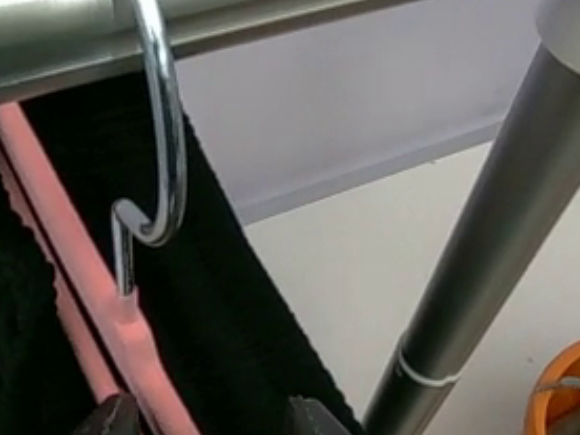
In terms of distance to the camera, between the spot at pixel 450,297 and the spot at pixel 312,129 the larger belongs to the spot at pixel 312,129.
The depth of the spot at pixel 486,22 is 71.6 centimetres.
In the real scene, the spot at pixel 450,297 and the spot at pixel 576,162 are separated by 5.8 centimetres, point to point.
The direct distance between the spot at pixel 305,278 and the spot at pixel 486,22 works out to 26.1 centimetres.
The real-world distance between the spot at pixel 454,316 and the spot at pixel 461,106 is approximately 61.1 centimetres.
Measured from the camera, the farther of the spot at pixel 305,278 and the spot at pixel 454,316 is the spot at pixel 305,278.
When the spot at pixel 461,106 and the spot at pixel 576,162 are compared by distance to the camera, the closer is the spot at pixel 576,162.
